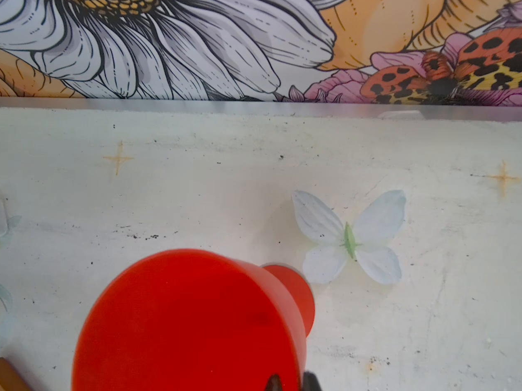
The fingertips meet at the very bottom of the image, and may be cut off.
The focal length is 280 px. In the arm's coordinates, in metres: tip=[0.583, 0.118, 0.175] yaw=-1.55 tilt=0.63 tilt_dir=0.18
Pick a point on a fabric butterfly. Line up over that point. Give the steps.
Fabric butterfly: at (496, 62)
Going straight down, the gripper lands at: (312, 317)
Gap right in the image ≈ 0.148 m
Gap up in the image ≈ 0.194 m
Image right, in the arm's axes = (cos(yaw), sin(yaw)) = (cos(-1.55), sin(-1.55)) = (0.021, -1.000)
Image up, in the arm's axes = (-sin(yaw), cos(yaw)) = (1.000, 0.021)
Move = gap right × image right + gap up × image up = 0.148 × (0.021, -1.000) + 0.194 × (1.000, 0.021) = (0.197, -0.144) m
New position = tip + move = (0.583, 0.118) + (0.197, -0.144) = (0.780, -0.026) m
Length of the move = √(0.197² + (-0.144)²) = 0.244 m
Lined up before moving (within 0.02 m)? 0.244 ≥ 0.02, so no
